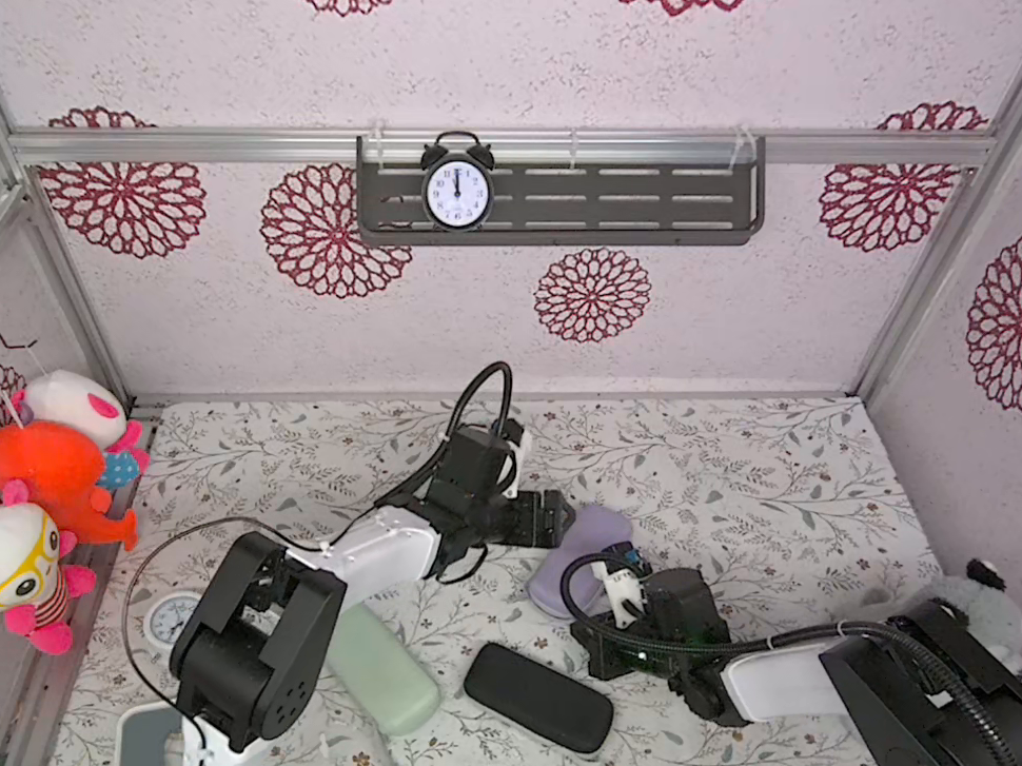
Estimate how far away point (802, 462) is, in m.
1.162
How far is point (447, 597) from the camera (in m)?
1.013
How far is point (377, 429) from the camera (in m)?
1.206
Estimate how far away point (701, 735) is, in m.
0.898
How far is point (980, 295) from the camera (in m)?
1.029
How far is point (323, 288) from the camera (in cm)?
113.0
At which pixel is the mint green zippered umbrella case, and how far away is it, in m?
(395, 687), 0.910 m
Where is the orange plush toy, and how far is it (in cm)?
(38, 462), 91.6 cm
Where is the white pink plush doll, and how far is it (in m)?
(61, 397), 0.961 m
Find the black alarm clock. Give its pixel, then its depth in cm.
(458, 194), 92.0 cm
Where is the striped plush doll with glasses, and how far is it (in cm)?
(6, 558), 81.3 cm
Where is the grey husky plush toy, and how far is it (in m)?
(980, 592), 0.777 m
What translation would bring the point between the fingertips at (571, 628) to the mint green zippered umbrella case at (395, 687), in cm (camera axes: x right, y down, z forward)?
-21.3, 5.6, -6.2
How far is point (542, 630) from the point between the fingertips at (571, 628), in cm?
3.9
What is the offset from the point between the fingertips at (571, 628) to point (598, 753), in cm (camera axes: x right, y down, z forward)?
1.5, 11.8, -10.5
